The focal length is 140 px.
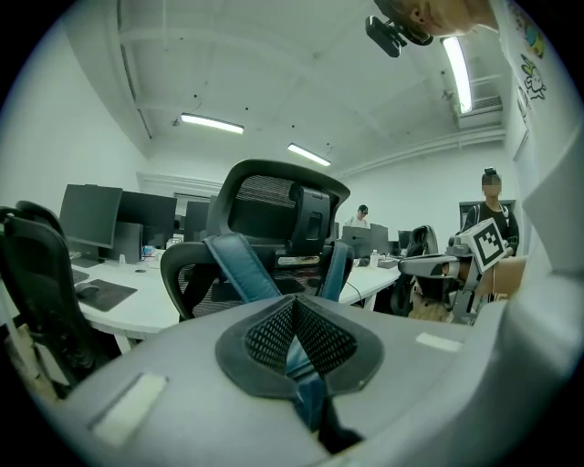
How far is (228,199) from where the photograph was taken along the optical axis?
0.249 metres

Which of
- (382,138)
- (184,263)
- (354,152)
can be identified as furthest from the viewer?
(354,152)

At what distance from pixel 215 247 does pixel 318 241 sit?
0.175 metres

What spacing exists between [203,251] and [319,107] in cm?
289.1

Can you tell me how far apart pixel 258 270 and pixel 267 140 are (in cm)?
352.3

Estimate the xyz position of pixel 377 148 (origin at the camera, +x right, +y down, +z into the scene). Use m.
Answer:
(2.041, -2.016, 2.741)

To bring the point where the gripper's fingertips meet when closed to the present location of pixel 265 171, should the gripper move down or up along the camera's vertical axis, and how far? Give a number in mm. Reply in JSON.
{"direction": "up", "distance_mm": 156}

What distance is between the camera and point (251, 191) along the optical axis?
0.830 ft

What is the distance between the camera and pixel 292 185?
25.5 cm

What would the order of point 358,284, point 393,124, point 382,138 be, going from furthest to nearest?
1. point 382,138
2. point 393,124
3. point 358,284

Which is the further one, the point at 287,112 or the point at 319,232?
the point at 287,112

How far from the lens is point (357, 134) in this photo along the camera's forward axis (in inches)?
96.67

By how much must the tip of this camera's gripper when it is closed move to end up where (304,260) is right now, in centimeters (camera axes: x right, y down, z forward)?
(1.4, 0.5, 15.6)

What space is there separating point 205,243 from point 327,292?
0.275 meters

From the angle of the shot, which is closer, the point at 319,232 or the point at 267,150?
the point at 319,232

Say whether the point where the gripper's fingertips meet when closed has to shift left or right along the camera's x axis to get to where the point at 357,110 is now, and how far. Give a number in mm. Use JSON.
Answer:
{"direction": "right", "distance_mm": 1132}

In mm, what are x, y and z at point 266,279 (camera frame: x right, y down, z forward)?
(-45, 83, 226)

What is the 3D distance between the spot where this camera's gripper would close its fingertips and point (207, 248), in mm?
183

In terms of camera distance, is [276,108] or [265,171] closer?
[265,171]

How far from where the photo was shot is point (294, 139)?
2.854 meters

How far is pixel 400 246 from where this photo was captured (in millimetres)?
1862

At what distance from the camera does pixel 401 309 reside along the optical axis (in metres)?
0.874

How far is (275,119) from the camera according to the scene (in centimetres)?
230.3

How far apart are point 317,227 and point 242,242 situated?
0.133 meters

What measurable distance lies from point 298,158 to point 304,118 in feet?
4.489

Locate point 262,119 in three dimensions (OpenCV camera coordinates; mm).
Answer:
(-623, -2246, 2297)

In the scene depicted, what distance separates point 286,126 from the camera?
8.128 ft
